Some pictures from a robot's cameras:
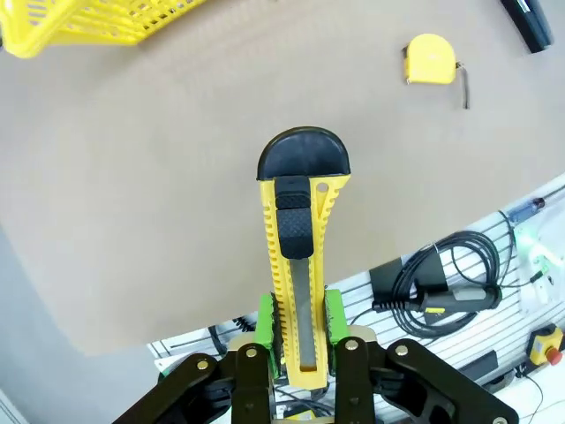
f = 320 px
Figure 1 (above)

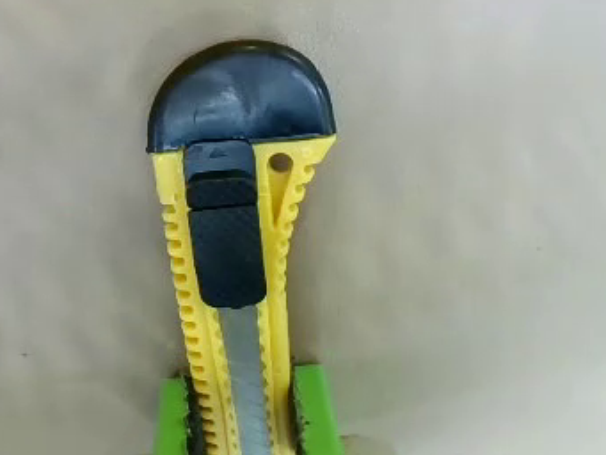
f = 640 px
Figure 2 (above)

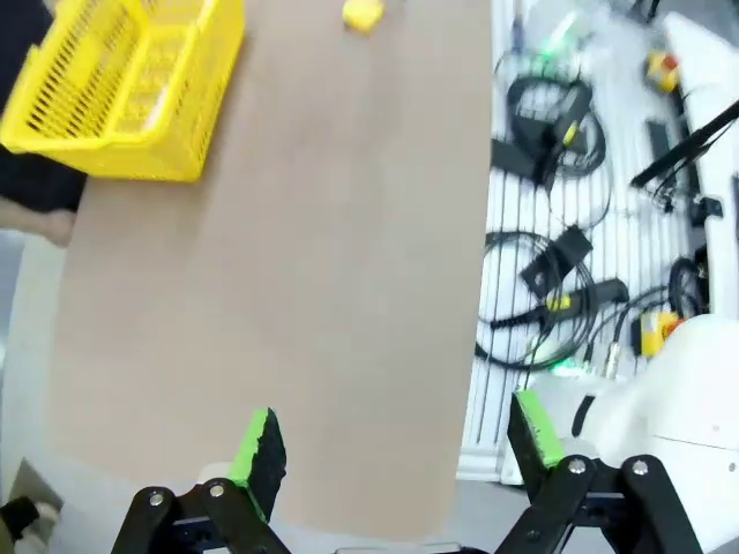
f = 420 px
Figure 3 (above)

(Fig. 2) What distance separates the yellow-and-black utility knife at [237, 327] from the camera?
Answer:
5.1in
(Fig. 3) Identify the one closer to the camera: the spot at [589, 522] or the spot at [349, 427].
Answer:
the spot at [589, 522]
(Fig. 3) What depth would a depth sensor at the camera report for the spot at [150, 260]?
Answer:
20.3in
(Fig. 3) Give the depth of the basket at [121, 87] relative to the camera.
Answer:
21.3in
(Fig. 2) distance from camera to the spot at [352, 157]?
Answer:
5.4in
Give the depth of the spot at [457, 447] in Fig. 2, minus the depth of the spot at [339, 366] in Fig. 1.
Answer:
3.1in
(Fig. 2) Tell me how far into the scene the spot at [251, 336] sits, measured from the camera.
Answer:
5.1in
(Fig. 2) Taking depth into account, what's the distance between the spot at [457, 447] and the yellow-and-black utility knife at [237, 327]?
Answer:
3.3in
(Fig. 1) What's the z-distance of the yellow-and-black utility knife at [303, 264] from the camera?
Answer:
5.1in
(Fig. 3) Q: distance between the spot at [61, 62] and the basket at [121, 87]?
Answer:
5.6in
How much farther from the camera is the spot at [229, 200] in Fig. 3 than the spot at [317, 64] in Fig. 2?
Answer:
15.8in
